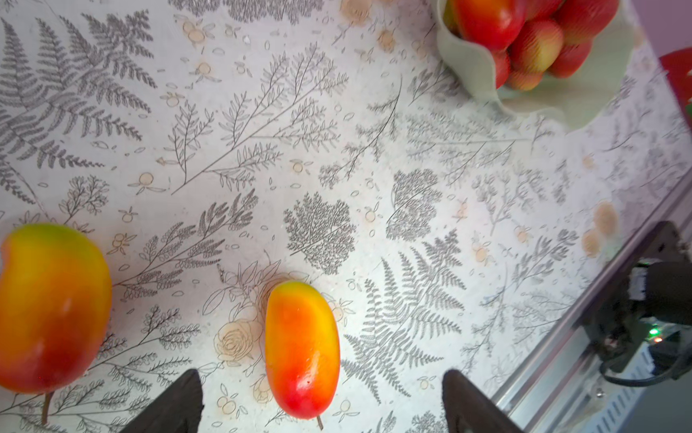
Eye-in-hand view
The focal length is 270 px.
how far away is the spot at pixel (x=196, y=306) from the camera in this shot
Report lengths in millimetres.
About 180 mm.

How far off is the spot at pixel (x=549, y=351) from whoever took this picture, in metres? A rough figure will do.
Around 0.29 m.

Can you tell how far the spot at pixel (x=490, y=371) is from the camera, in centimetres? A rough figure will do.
The camera is 26 cm from the spot at pixel (x=490, y=371).

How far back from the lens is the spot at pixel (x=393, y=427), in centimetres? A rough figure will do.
About 22 cm.

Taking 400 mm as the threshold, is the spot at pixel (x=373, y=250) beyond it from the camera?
No

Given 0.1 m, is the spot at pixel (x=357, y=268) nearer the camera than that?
No

